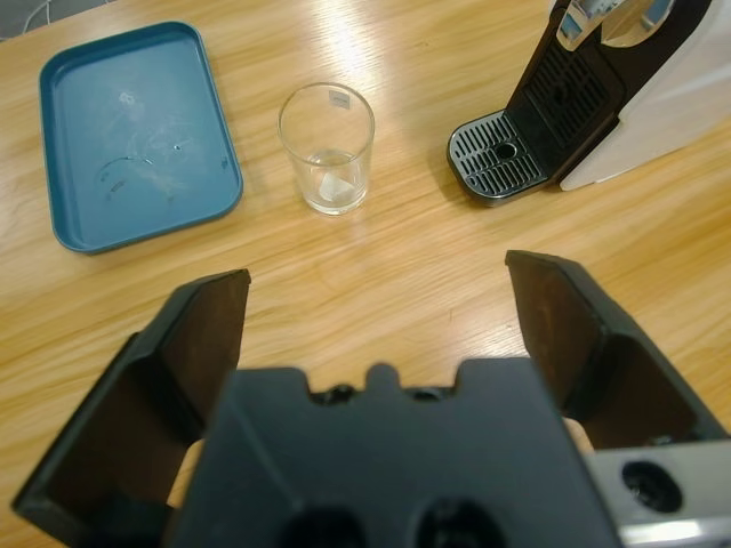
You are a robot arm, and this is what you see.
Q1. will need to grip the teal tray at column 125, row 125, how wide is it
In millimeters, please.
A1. Around 172 millimeters.

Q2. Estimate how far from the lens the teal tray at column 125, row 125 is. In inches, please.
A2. Around 13.1 inches.

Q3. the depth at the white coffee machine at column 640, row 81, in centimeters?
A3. Around 20.9 centimeters.

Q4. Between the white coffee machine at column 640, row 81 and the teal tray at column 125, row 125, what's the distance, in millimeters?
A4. Around 434 millimeters.

